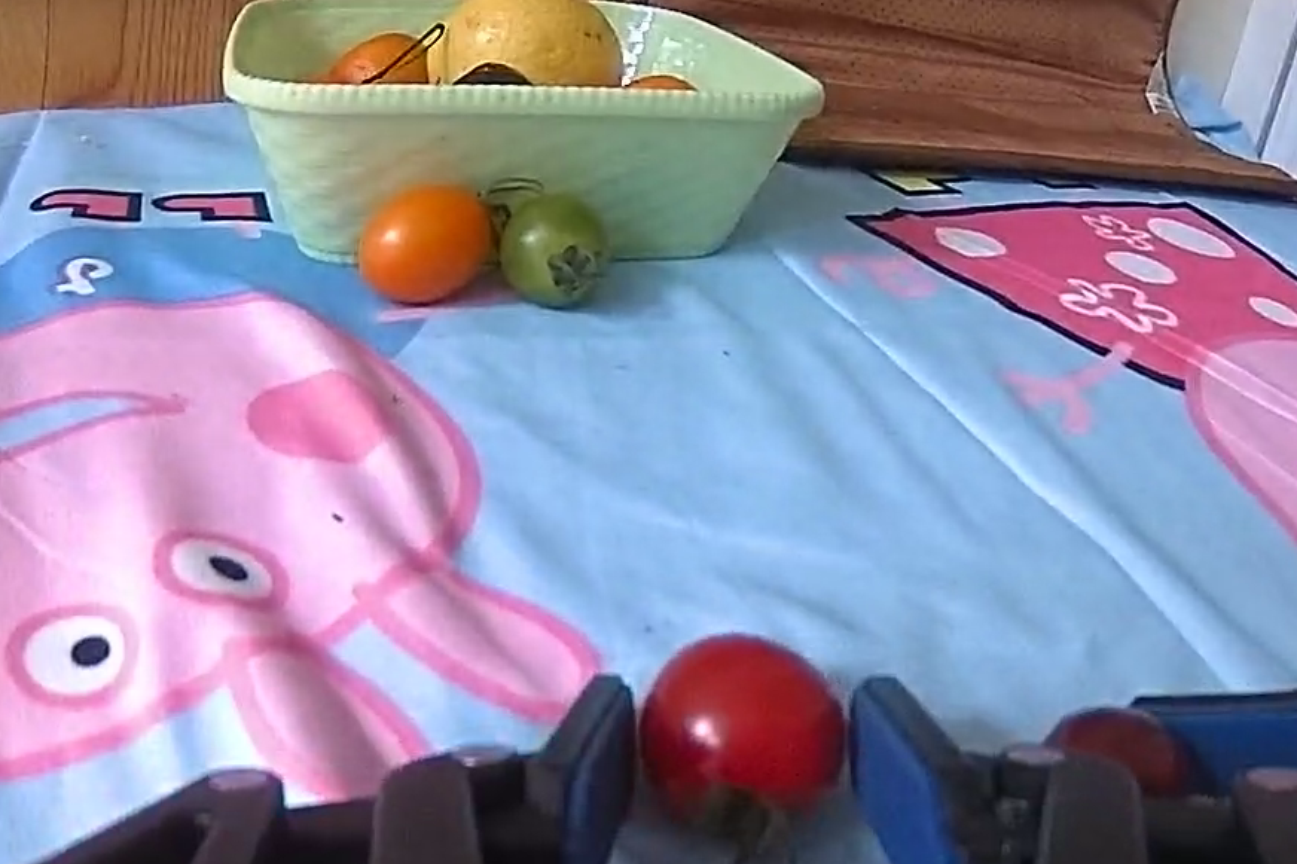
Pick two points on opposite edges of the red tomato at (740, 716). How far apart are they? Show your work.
Real size ≈ 2.3 cm
Endpoints: (734, 635), (747, 798)
Apparent size = sqrt((747 - 734)^2 + (798 - 635)^2) = 164 px
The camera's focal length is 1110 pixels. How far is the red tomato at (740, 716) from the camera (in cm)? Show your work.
Distance from the camera = focal length * real size / apparent size = 1110 * 2.3 / 164 = 15.6 cm
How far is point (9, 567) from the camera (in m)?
0.161
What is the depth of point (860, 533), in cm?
22.0
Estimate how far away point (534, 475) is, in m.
0.217
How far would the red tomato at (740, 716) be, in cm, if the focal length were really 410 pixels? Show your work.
Distance from the camera = focal length * real size / apparent size = 410 * 2.3 / 164 = 5.7 cm
